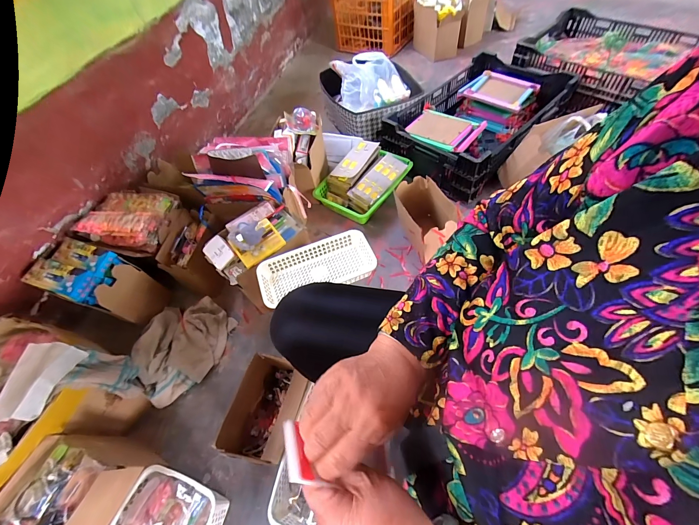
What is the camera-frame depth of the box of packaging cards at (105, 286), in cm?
86.4
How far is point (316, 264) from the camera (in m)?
0.706
